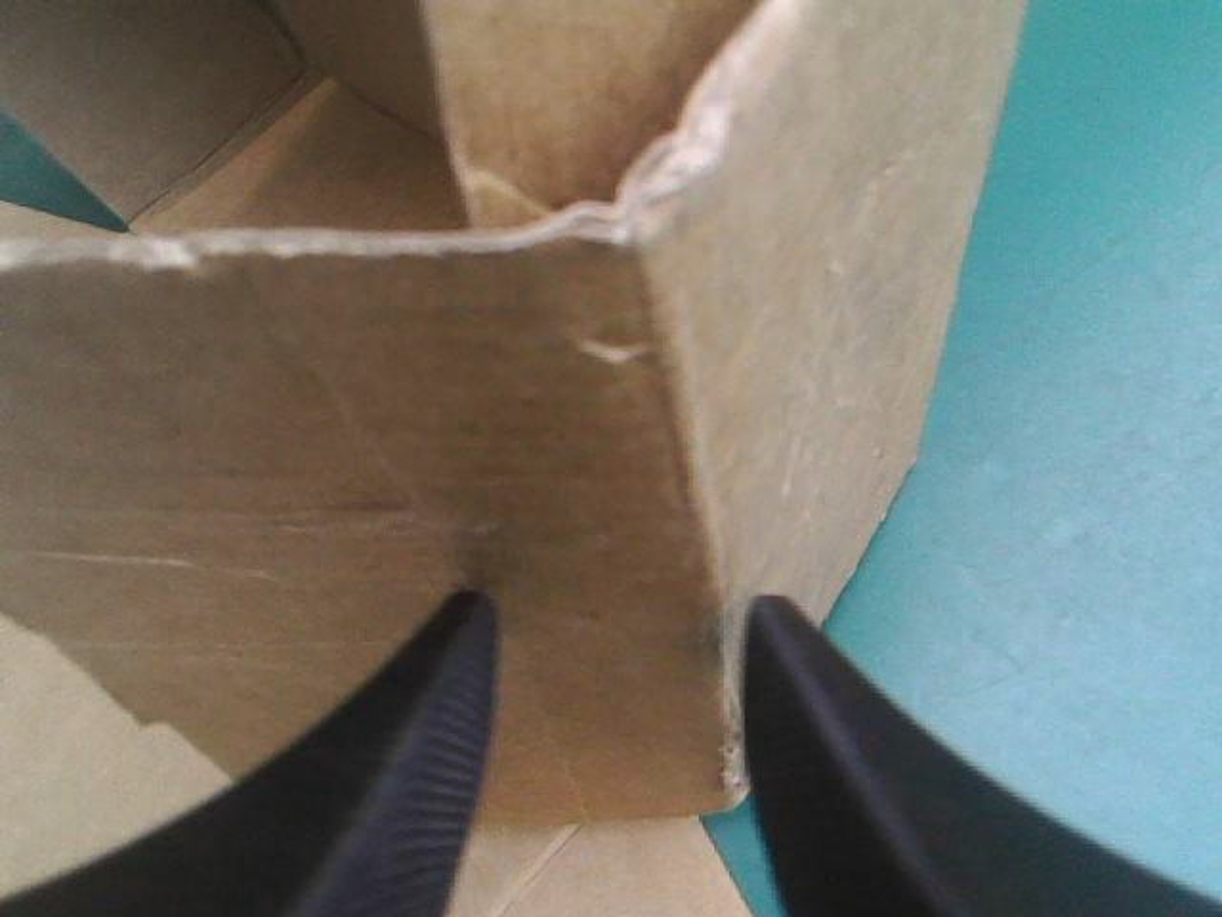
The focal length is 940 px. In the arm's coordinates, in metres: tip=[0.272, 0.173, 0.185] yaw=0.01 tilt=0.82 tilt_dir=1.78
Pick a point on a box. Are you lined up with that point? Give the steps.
Box: pixel (545, 304)
Spot straight below the gripper: (650, 693)
Gap right in the image ≈ 0.003 m
Gap up in the image ≈ 0.021 m
Image right, in the arm's axes = (cos(yaw), sin(yaw)) = (cos(0.01), sin(0.01)) = (1.000, 0.010)
Image up, in the arm's axes = (-sin(yaw), cos(yaw)) = (-0.010, 1.000)
Move = gap right × image right + gap up × image up = 0.003 × (1.000, 0.010) + 0.021 × (-0.010, 1.000) = (0.003, 0.021) m
Target = tip + move = (0.272, 0.173) + (0.003, 0.021) = (0.275, 0.194) m
Distance to move = √(0.003² + 0.021²) = 0.021 m
Lined up (within 0.02 m)? 0.021 ≥ 0.02, so no
